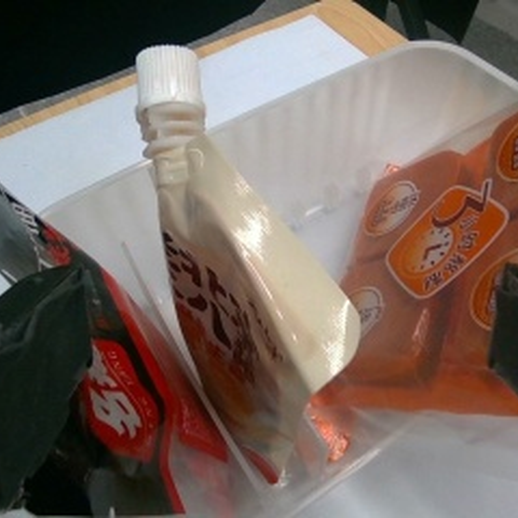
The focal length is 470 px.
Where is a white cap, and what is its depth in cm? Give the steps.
Position in the image: (165, 61)
Opposite edges: (139, 79), (199, 75)
Span in the image = √((199 - 139)² + (79 - 75)²) = 60 px
Real span ≈ 1.6 cm
Distance from the camera = focal length × real span / span in the image = 470 × 1.6 / 60 = 12.5 cm
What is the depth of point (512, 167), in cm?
18.8
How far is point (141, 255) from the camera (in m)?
0.234
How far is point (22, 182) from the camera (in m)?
0.330
